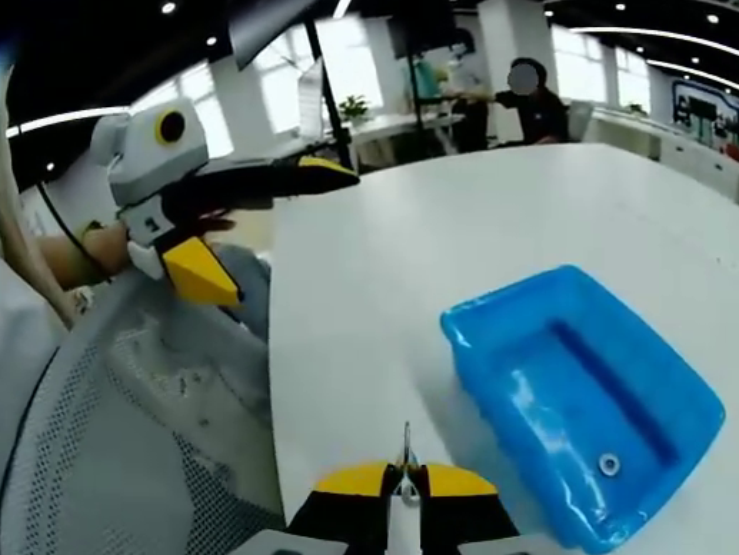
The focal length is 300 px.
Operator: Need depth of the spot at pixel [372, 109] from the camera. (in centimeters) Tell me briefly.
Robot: The z-distance from the camera to the spot at pixel [372, 109] is 364.3 cm.
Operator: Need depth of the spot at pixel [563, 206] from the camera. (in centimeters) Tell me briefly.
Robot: The z-distance from the camera to the spot at pixel [563, 206] is 39.6 cm.
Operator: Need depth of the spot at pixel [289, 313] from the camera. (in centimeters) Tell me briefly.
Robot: The z-distance from the camera to the spot at pixel [289, 313] is 32.1 cm.
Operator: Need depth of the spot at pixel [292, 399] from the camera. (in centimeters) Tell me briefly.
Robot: The z-distance from the camera to the spot at pixel [292, 399] is 22.4 cm.
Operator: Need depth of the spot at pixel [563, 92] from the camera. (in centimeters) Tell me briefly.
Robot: The z-distance from the camera to the spot at pixel [563, 92] is 331.1 cm.
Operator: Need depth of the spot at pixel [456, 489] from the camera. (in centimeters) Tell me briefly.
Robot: The z-distance from the camera to the spot at pixel [456, 489] is 7.2 cm.
